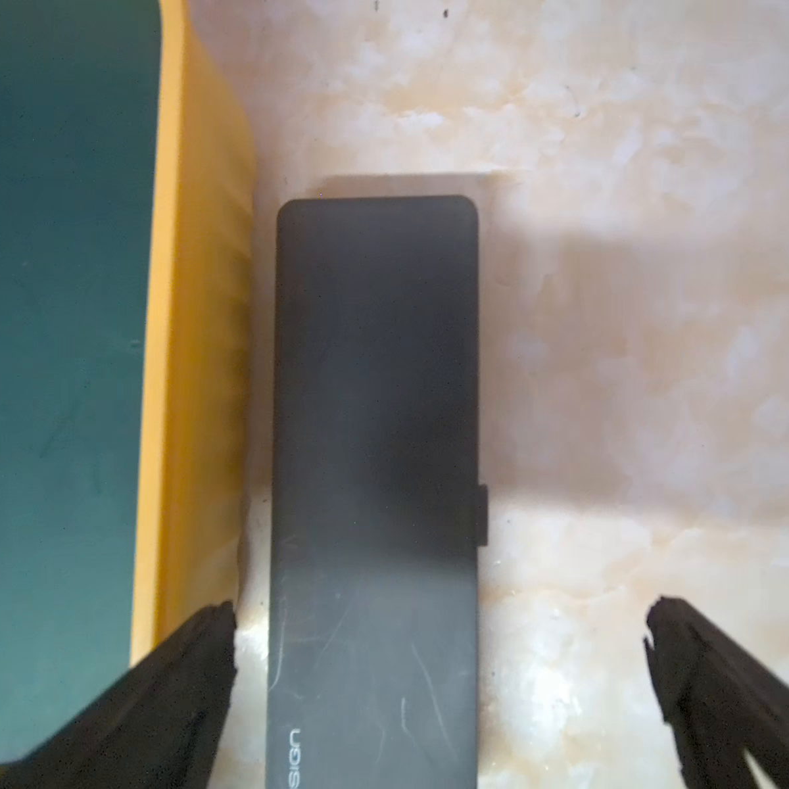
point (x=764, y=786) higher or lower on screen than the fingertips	Lower
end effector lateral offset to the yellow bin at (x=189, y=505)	Left by 7 centimeters
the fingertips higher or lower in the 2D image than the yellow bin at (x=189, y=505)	Lower
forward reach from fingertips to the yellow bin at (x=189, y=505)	3 centimeters
